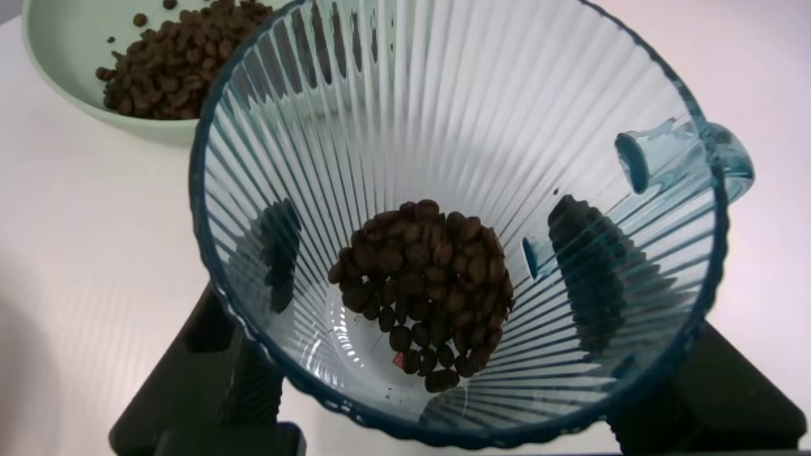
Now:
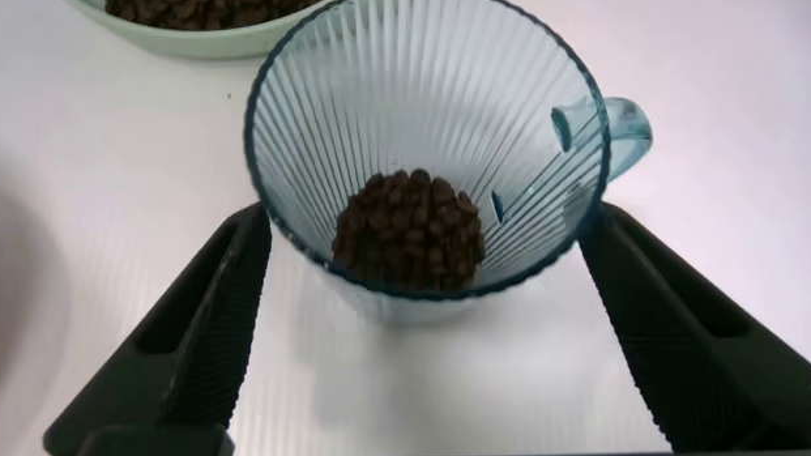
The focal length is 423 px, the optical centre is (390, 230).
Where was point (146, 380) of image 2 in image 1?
on the gripper
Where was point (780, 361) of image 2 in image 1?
on the gripper
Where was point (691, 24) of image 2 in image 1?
[689, 66]
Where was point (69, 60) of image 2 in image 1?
[69, 155]
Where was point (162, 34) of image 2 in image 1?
[157, 124]
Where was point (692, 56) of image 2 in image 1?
[696, 99]
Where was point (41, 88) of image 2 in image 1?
[40, 184]
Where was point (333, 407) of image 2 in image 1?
out of view
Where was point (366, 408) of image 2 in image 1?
out of view
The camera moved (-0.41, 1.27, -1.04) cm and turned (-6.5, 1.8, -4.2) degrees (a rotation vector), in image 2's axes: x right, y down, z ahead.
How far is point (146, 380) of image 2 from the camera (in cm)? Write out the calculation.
In image 1: it moves with the camera, so can't triangulate
Depth by eye ≈ 6.9 cm
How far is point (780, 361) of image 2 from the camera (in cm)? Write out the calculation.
In image 1: it moves with the camera, so can't triangulate
Depth by eye ≈ 7.0 cm
